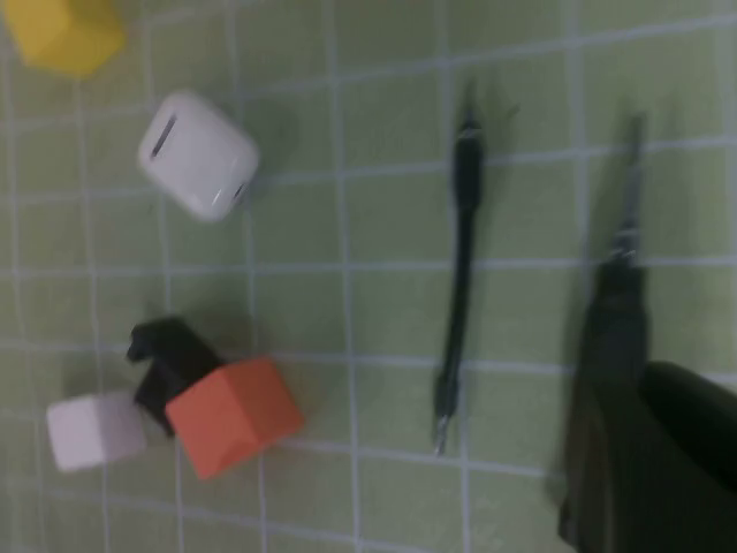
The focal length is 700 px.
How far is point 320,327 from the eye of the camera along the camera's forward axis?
0.986ft

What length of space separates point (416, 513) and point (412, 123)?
6.21 inches

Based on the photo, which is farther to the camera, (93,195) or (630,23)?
(93,195)

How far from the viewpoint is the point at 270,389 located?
29.3 centimetres

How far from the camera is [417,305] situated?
280 millimetres

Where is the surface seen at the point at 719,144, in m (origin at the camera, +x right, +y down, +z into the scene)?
(0.116, -0.048, 0.231)

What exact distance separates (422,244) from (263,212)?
0.08 m

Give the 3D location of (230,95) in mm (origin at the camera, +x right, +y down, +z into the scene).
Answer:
(-60, -87, 311)

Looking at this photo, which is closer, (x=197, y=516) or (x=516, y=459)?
(x=516, y=459)

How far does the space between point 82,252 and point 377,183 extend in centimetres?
16.8

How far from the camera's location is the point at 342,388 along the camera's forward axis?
29.9 cm

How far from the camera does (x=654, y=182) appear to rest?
0.787 ft

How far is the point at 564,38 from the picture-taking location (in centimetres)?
25.0

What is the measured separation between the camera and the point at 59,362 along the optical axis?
14.68 inches

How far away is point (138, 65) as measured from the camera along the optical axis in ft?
1.09

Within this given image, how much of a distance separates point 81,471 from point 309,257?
18.4 centimetres

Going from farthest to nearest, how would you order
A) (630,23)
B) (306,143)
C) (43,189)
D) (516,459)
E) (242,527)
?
1. (43,189)
2. (242,527)
3. (306,143)
4. (516,459)
5. (630,23)

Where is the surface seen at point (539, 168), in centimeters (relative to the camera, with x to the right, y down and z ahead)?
(6.3, -4.5, 25.6)

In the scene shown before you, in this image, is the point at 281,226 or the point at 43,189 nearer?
the point at 281,226

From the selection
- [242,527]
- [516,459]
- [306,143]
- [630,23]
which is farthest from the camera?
[242,527]

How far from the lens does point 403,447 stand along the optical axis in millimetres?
288

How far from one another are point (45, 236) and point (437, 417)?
22.9 centimetres

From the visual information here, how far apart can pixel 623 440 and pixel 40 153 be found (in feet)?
1.16
